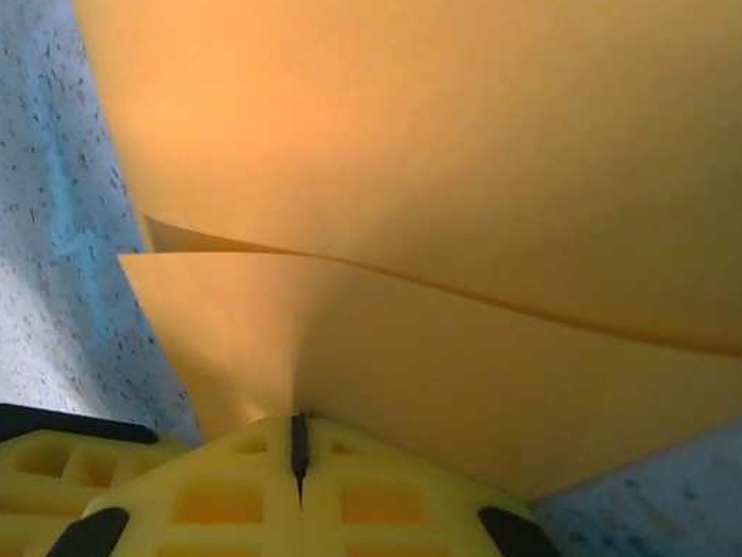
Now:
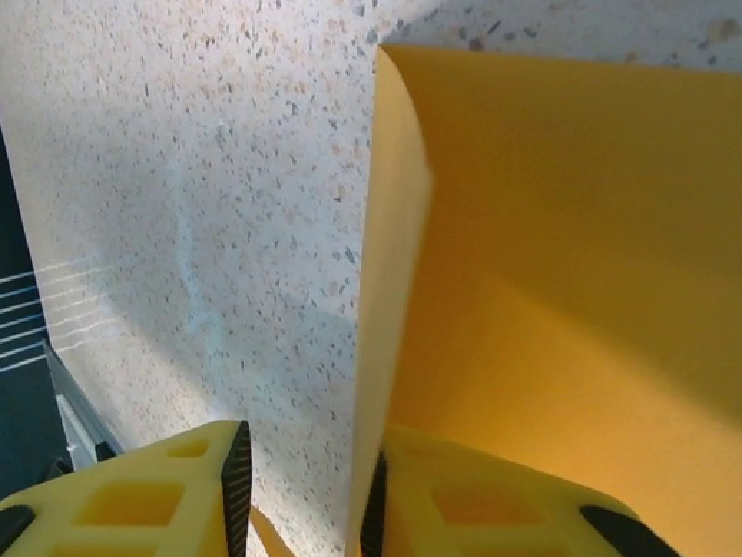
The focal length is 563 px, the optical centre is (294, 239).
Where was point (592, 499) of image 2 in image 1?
on the gripper
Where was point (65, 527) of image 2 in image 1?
on the gripper
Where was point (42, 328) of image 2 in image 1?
out of view
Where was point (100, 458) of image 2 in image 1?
out of view
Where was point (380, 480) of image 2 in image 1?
on the gripper
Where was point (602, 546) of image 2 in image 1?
on the gripper
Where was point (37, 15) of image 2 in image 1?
out of view
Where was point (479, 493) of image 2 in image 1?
on the gripper
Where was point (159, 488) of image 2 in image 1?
on the gripper
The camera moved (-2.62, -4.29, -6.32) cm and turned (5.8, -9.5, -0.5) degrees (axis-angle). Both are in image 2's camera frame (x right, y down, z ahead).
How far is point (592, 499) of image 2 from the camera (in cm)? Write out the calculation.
Same point in image 1: it moves with the camera, so can't triangulate
Estimated depth ≈ 6.3 cm
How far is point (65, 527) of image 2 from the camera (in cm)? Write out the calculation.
Same point in image 1: it moves with the camera, so can't triangulate
Estimated depth ≈ 5.9 cm
